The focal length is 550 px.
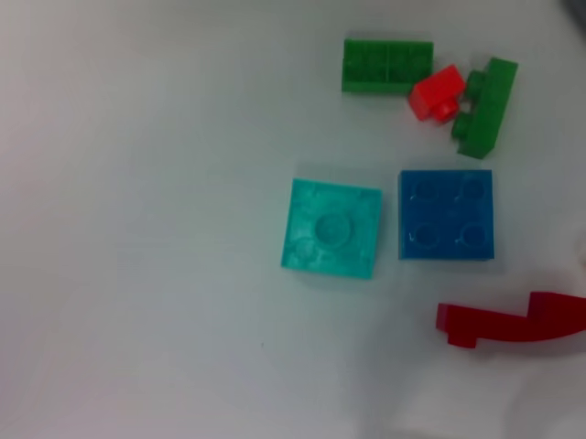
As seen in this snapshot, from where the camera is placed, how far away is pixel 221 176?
0.21 m

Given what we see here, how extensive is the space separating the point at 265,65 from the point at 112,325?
0.367ft

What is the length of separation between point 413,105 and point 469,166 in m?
0.03

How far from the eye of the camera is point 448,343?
18.9cm

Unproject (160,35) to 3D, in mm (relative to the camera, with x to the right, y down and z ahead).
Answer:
(-53, -72, 216)

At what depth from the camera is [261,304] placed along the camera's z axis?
199 mm

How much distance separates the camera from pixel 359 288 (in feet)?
0.65

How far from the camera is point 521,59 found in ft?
0.69

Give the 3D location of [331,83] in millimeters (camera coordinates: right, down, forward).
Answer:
(13, -53, 211)

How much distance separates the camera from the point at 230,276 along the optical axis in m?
0.20

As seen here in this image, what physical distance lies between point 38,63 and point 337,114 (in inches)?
4.60

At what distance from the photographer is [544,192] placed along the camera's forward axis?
20.2 centimetres

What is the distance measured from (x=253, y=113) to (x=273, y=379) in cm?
9.8

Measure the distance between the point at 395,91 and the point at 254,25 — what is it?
0.199 feet

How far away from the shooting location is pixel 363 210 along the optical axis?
19.3 centimetres

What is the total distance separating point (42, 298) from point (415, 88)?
0.503 ft

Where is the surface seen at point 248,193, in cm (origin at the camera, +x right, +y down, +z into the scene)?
(-1.9, -1.1, 20.6)

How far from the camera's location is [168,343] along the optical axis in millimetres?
198
